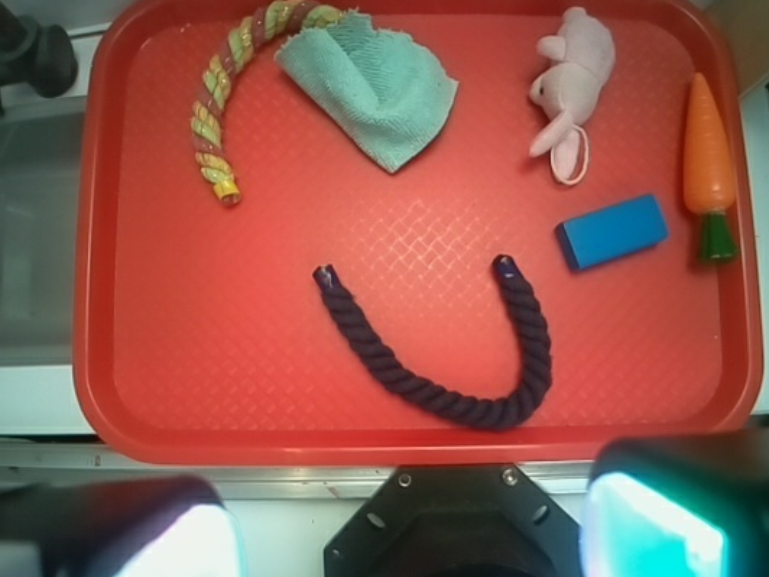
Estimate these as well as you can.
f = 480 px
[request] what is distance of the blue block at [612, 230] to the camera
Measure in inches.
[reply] Estimated at 11.1 in.
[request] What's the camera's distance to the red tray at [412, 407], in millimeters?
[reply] Looks like 284 mm.
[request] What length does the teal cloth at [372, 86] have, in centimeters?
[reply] That's around 9.3 cm.
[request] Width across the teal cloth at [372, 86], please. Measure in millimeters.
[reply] Something like 65 mm.
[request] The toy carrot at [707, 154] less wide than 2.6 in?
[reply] yes
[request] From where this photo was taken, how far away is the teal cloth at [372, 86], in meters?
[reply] Looks like 0.276 m.
